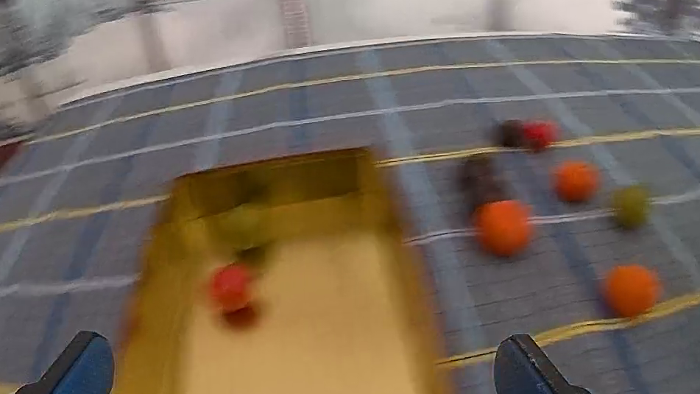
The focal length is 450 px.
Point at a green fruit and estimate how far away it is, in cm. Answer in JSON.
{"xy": [629, 201], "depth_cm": 29.5}
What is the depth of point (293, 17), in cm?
100.4
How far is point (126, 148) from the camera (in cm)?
54.0
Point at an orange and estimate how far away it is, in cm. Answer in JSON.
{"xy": [503, 224], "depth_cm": 29.8}
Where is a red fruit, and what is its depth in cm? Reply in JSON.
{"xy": [232, 281], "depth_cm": 30.0}
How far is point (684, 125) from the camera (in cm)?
40.4
